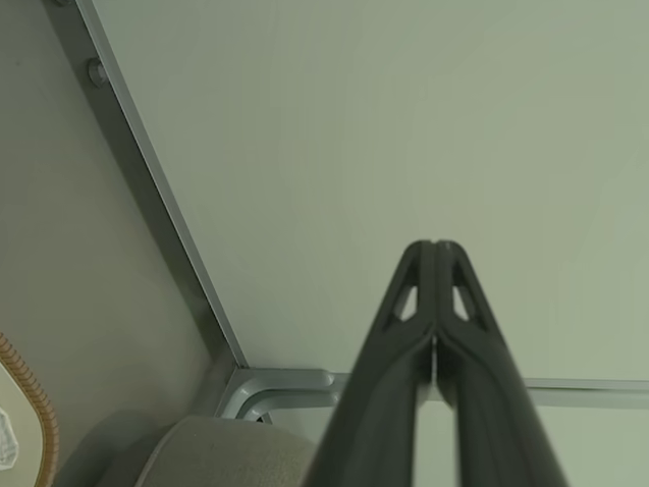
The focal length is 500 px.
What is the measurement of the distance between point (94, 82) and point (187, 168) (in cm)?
16.8

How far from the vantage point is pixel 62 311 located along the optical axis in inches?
26.28

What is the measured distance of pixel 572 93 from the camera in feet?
1.650

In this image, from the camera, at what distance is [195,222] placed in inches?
30.07

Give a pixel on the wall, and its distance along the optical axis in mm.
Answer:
(633, 83), 475 mm

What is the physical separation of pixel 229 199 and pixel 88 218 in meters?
0.177

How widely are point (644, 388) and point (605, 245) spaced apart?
0.327 metres

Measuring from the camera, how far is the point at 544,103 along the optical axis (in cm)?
52.0

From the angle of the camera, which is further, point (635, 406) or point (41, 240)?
point (635, 406)

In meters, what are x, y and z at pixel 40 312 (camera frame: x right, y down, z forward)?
(-0.323, 0.079, 0.638)

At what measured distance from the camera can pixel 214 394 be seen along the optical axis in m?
1.002

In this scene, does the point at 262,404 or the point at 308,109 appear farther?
the point at 262,404

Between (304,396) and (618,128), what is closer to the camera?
(618,128)

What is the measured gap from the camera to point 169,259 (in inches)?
34.54

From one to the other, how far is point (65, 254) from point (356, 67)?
0.422 m

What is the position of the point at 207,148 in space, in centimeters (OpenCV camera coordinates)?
(-14.7, -12.4, 67.9)

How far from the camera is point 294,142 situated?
64.0 centimetres

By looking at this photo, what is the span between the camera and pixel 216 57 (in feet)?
1.964
